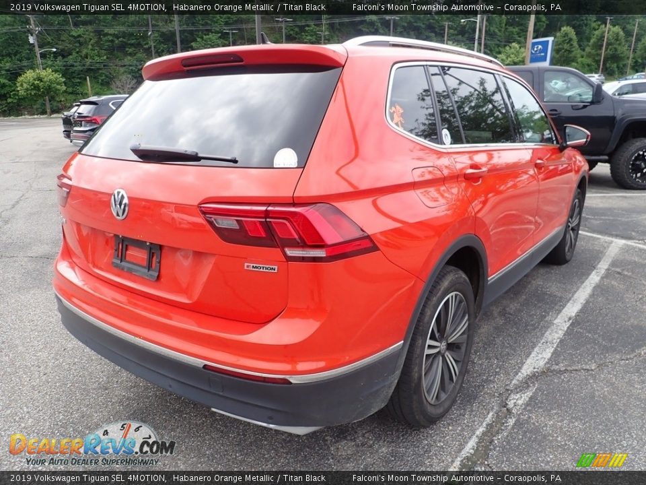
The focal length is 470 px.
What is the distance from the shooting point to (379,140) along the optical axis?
1.93 meters

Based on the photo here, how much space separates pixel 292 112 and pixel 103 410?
1.90 m

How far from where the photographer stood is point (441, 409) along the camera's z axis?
2.40 metres

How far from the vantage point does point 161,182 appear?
6.14ft

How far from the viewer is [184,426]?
7.97 ft

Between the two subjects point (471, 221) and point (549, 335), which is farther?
point (549, 335)

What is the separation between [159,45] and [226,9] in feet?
40.6

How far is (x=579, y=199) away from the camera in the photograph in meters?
4.79

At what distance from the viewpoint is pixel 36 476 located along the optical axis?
6.96ft

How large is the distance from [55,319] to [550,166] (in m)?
3.93

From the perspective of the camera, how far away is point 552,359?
304 centimetres

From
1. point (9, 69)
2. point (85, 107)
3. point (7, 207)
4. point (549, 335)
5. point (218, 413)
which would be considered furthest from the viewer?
point (9, 69)

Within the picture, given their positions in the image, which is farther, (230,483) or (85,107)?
(85,107)

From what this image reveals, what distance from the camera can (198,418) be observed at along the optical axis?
2.48 m

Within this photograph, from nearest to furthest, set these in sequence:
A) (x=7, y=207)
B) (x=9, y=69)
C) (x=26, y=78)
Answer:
1. (x=7, y=207)
2. (x=26, y=78)
3. (x=9, y=69)

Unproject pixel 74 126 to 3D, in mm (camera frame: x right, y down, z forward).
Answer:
(-6919, -3230, 13117)

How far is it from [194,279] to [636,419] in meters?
2.35

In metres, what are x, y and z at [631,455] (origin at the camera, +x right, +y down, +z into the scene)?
(1.45, 1.00, 2.21)

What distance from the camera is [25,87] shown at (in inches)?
1852

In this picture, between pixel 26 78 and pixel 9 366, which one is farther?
pixel 26 78

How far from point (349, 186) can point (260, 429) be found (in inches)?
55.7

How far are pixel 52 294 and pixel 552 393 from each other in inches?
152

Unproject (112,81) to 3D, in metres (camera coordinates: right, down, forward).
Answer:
(-30.10, -22.99, 67.25)
